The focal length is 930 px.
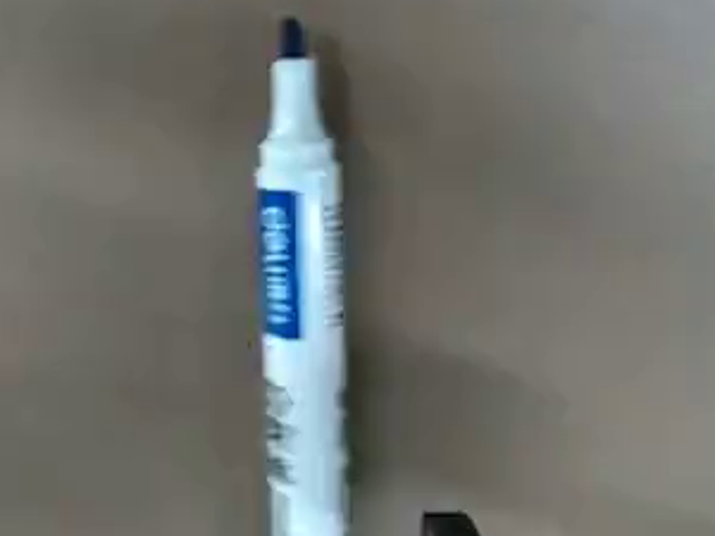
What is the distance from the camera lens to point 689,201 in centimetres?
17.1

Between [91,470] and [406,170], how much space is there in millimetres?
95

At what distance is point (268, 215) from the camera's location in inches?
6.61

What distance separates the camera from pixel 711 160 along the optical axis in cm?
16.9

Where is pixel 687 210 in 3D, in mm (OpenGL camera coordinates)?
(57, 10, -172)

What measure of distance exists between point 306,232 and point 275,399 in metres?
0.034

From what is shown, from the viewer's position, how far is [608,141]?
0.169 metres

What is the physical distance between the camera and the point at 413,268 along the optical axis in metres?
0.180

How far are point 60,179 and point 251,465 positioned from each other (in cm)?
7.1

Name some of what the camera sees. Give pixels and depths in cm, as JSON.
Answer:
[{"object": "marker", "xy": [301, 365], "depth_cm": 17.7}]

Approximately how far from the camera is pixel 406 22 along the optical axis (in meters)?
0.167

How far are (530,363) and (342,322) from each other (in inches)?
1.42

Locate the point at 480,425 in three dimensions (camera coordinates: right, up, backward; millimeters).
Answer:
(23, -30, -187)

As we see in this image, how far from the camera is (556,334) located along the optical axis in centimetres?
18.1

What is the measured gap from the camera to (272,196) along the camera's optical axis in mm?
167

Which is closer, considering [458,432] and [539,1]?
[539,1]

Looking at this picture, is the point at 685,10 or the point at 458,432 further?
the point at 458,432
